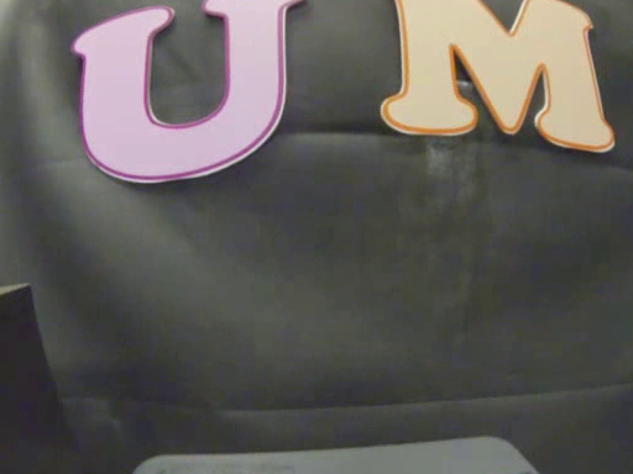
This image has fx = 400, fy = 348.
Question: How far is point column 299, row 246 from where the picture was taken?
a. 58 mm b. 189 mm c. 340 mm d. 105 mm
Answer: c

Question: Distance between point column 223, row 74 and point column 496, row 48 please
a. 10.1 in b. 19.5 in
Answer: a

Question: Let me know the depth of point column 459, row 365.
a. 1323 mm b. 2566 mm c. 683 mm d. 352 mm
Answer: d

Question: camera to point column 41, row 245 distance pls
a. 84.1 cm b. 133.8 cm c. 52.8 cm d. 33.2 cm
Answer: d

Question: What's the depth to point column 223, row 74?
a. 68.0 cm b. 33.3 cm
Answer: b

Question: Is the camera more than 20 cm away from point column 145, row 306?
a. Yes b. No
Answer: a

